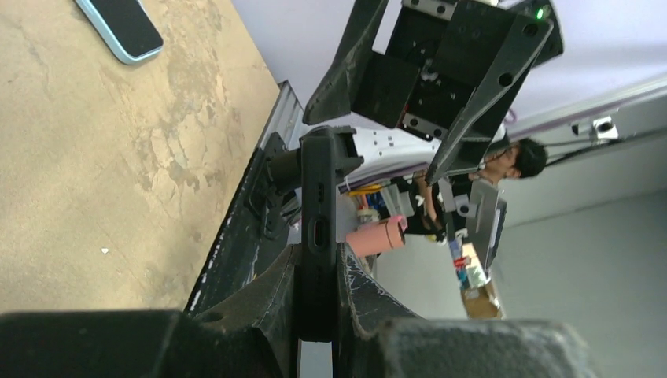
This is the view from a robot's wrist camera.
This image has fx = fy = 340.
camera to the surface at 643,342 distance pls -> ~2.60 m
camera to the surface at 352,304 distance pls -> ~0.08 m
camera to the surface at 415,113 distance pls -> ~0.27 m
